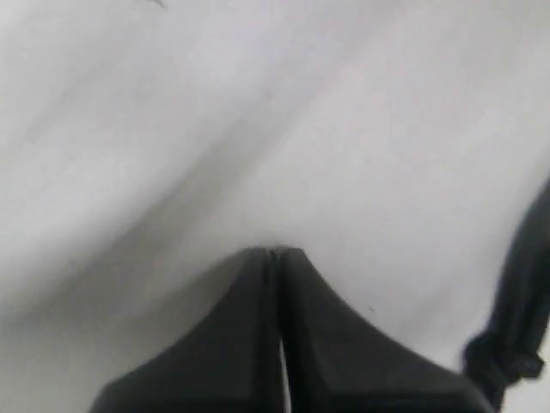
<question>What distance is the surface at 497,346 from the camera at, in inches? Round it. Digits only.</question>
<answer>5</answer>
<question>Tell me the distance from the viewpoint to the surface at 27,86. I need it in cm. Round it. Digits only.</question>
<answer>9</answer>
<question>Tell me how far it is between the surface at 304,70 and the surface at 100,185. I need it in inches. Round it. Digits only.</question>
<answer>2</answer>
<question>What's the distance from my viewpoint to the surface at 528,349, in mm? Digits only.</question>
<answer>138</answer>
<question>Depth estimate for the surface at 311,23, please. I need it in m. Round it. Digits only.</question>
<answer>0.10</answer>
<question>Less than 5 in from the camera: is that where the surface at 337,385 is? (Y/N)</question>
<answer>Y.</answer>
